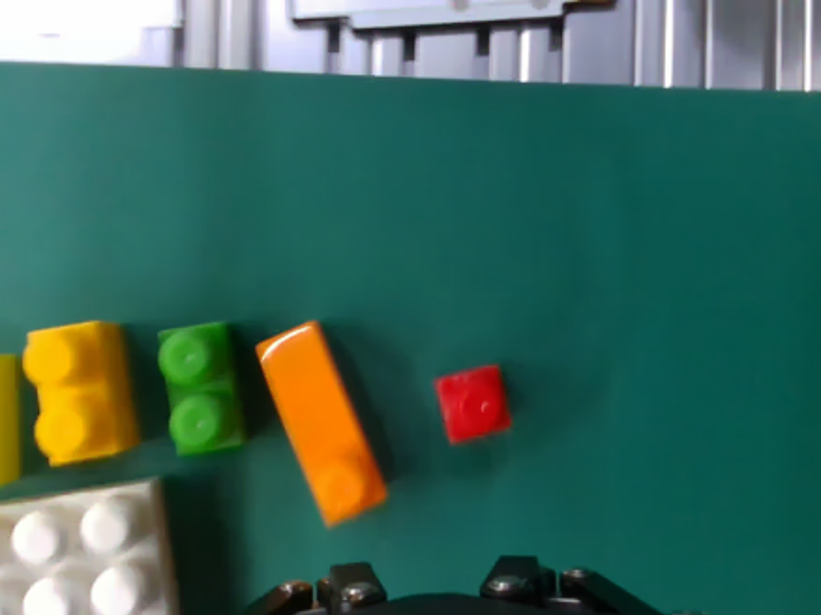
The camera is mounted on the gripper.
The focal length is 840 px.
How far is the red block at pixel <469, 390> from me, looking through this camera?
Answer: Estimated at 402 millimeters.
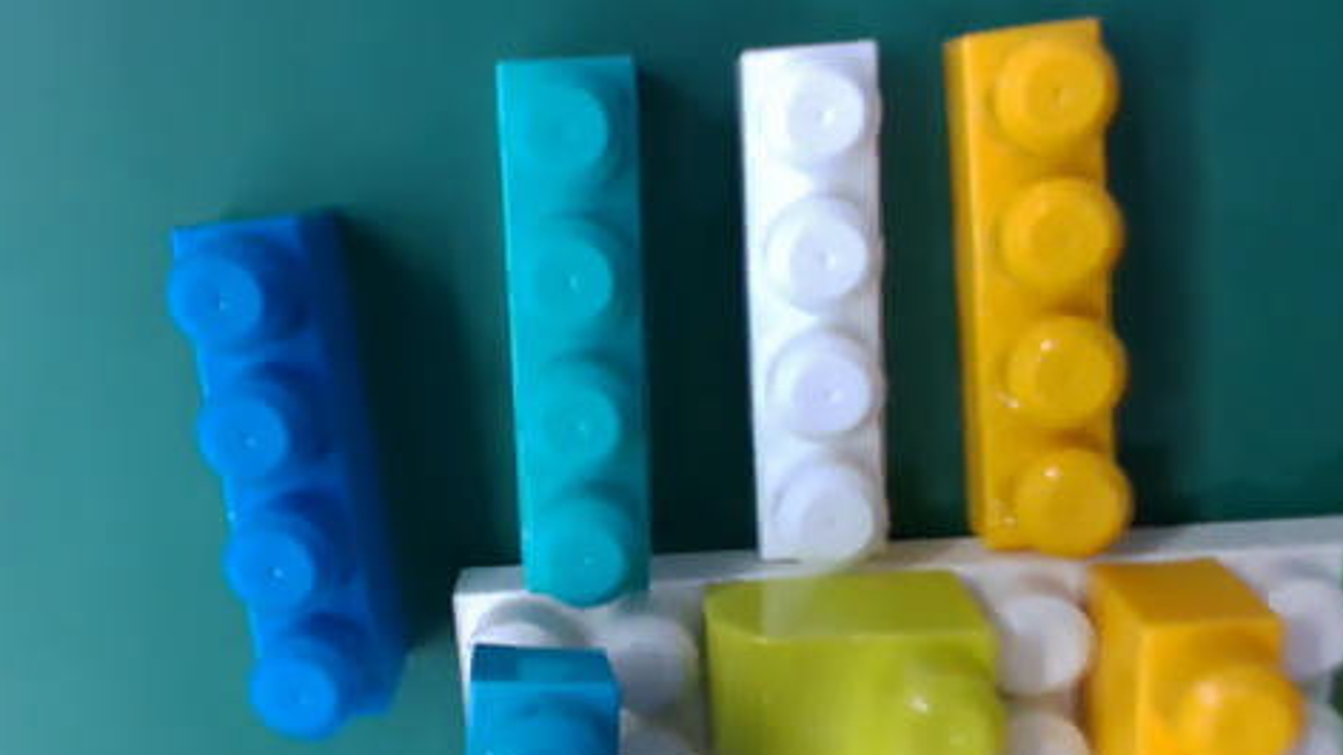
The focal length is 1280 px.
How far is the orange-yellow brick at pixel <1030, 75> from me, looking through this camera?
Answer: Estimated at 286 millimeters.
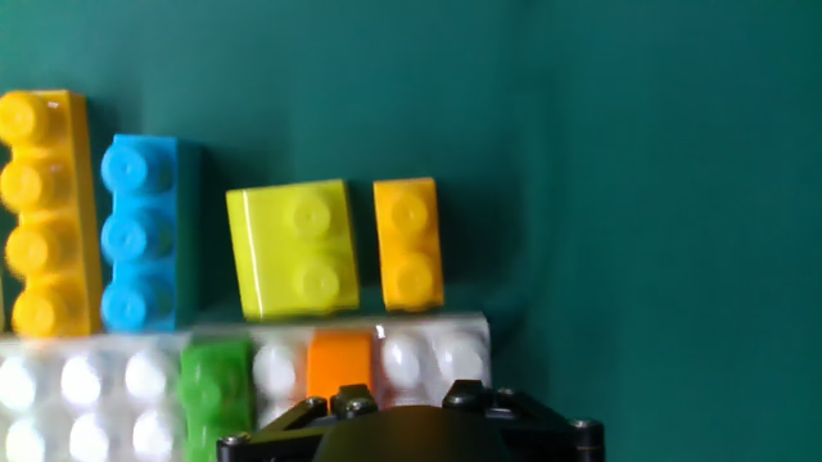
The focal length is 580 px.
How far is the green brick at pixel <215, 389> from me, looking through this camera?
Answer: Estimated at 281 millimeters.
